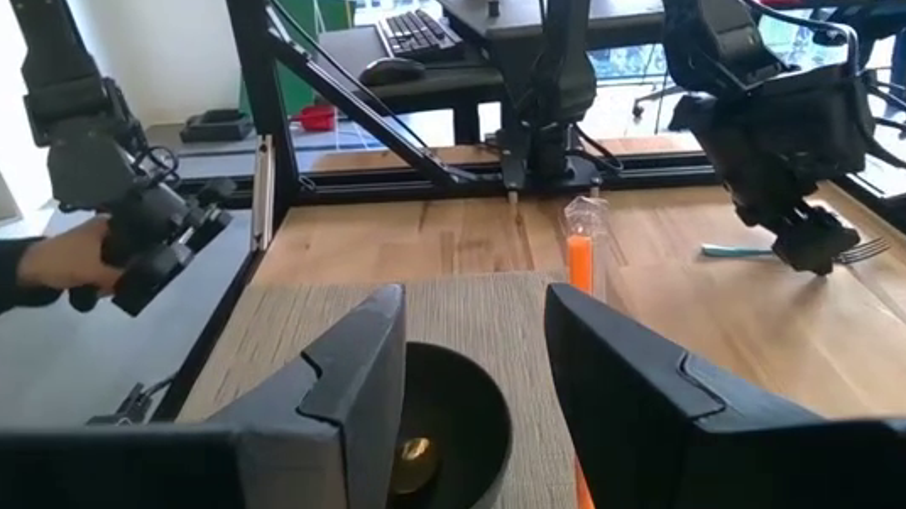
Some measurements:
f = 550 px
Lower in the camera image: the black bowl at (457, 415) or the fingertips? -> the black bowl at (457, 415)
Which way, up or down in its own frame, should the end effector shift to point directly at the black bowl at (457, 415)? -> down
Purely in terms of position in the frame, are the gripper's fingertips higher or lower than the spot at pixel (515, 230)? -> lower
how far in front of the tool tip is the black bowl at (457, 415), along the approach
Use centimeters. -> 21.2 centimeters
